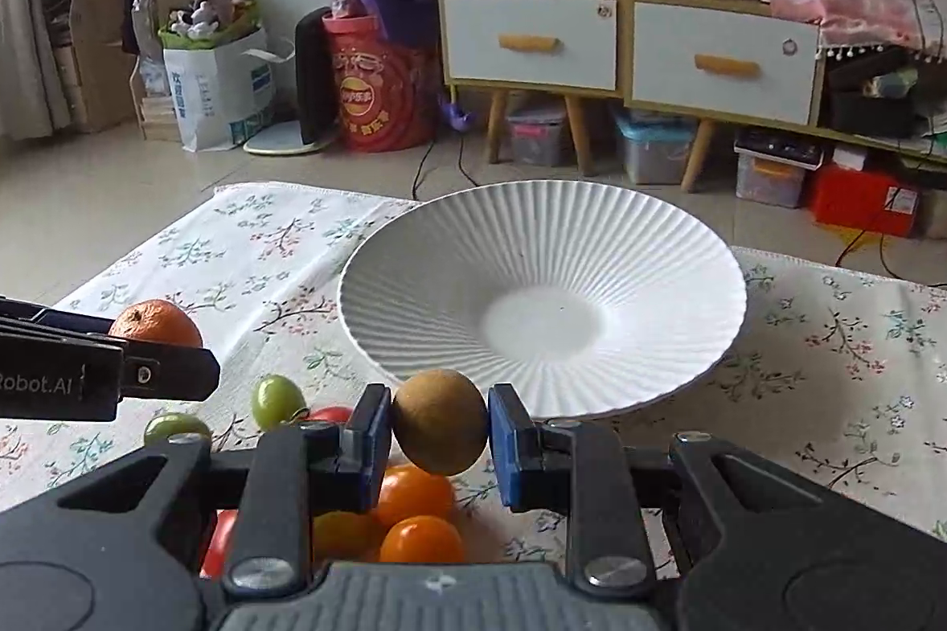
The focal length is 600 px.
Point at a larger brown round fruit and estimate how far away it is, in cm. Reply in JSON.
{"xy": [440, 411], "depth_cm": 12.6}
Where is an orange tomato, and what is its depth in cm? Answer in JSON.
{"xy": [423, 538], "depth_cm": 18.1}
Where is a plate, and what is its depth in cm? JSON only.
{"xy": [596, 298], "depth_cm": 32.1}
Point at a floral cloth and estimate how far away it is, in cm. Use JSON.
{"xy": [923, 403], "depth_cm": 23.0}
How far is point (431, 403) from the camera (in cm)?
12.7
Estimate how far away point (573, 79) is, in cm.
110.1
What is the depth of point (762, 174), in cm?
104.3
